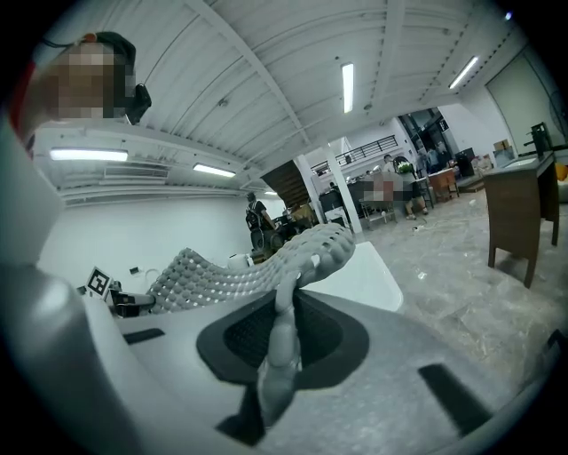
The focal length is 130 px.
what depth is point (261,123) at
2309 millimeters

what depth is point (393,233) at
2241 millimeters

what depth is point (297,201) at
5632 millimeters

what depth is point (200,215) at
3582 millimeters

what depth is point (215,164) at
3058 millimeters

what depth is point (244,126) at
2210 millimeters

